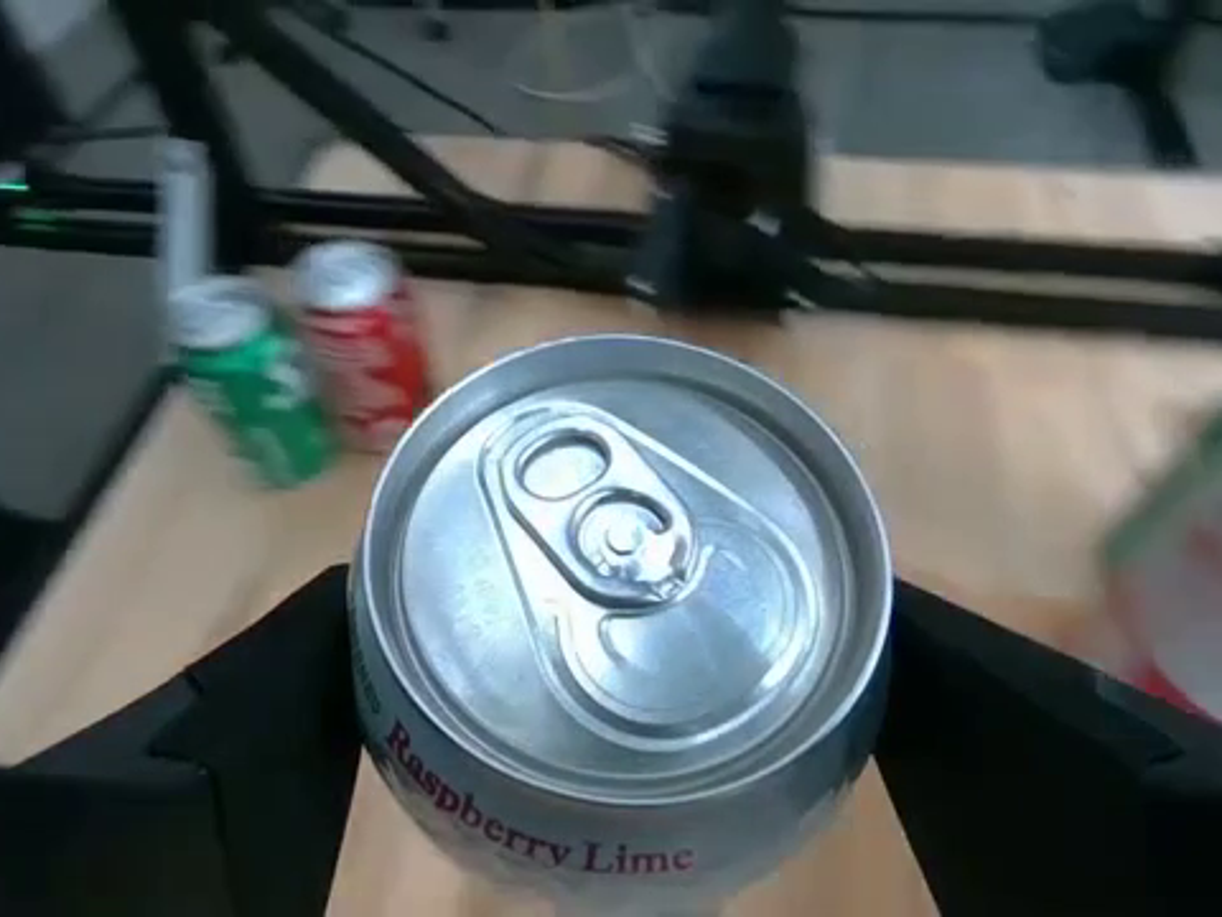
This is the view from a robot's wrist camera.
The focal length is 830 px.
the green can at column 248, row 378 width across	2 inches
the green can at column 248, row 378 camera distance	17 inches
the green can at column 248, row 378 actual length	5 inches
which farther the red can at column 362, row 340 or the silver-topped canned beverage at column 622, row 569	the red can
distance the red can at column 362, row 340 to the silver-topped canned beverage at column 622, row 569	15 inches
